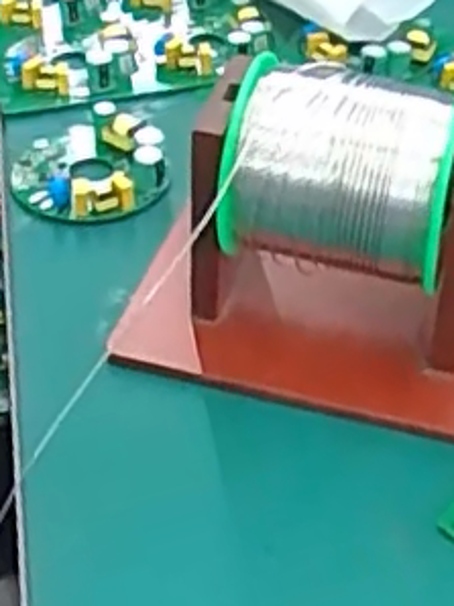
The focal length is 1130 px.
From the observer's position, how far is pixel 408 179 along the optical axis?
34.8cm

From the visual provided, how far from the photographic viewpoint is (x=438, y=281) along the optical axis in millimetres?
364

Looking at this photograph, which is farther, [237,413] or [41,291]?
[41,291]

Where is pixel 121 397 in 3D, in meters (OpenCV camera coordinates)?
(-0.034, 0.030, 0.378)

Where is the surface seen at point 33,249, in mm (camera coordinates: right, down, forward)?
(-76, -22, 449)

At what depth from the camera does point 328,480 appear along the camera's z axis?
35.9 centimetres

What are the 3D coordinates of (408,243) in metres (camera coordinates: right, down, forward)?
(0.057, -0.019, 0.354)

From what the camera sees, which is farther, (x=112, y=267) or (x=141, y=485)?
(x=112, y=267)

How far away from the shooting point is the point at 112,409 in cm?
37.4

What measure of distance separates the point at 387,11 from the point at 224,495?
0.888 feet

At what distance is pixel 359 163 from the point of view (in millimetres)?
352

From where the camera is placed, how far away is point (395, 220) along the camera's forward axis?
35.2 centimetres

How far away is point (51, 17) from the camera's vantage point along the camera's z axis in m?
0.567

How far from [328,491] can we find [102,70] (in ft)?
0.814

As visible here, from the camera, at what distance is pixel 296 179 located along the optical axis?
35.8cm

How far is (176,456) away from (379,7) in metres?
0.260

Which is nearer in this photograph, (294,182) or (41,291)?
(294,182)

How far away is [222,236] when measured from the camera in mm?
375

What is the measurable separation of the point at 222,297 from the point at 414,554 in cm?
11.3

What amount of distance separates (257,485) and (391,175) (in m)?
0.105

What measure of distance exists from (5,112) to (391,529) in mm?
277
